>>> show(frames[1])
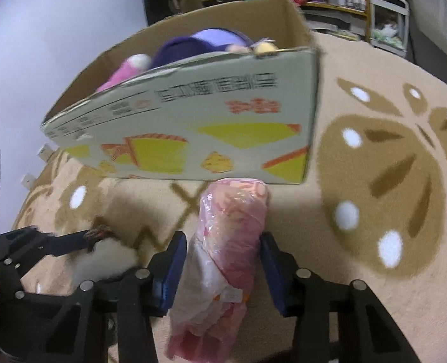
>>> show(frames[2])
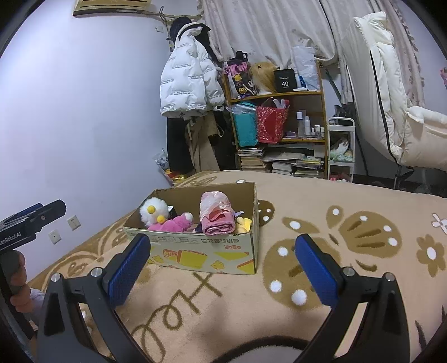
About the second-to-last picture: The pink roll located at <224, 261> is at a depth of 10.3 cm.
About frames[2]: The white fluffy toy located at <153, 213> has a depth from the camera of 30.7 cm.
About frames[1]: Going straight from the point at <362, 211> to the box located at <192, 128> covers 13.4 cm.
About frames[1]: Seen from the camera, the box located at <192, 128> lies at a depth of 10.8 cm.
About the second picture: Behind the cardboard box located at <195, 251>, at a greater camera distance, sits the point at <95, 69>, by 53.8 cm.
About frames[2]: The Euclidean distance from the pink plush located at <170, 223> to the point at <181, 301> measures 14.3 cm.
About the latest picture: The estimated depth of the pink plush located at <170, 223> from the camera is 29.4 cm.
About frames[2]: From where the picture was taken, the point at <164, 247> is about 27.6 cm away.
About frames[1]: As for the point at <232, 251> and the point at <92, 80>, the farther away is the point at <92, 80>.
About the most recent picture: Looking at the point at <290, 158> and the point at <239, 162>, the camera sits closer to the point at <290, 158>.
